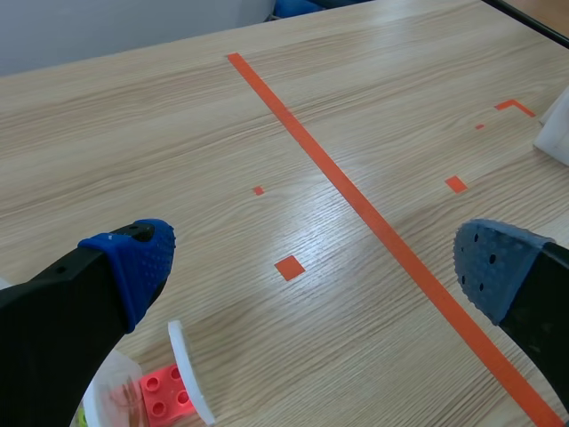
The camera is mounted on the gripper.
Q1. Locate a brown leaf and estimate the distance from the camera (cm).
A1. Not in view

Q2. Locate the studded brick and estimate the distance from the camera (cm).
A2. (164, 395), 22.5 centimeters

